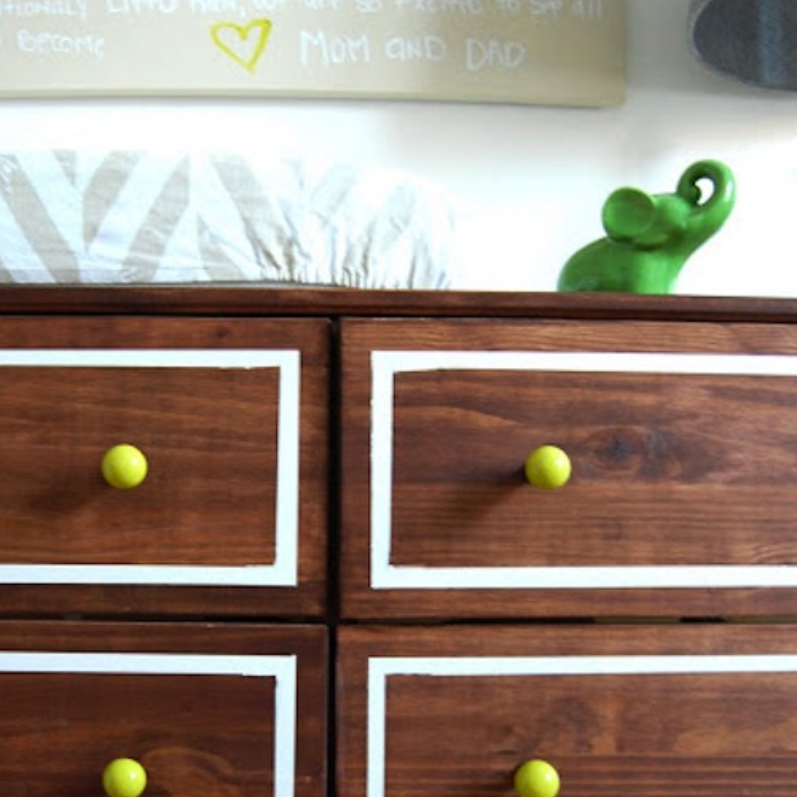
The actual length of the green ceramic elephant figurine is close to 15.0 centimeters.
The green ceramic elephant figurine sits 84.0 centimeters from the camera.
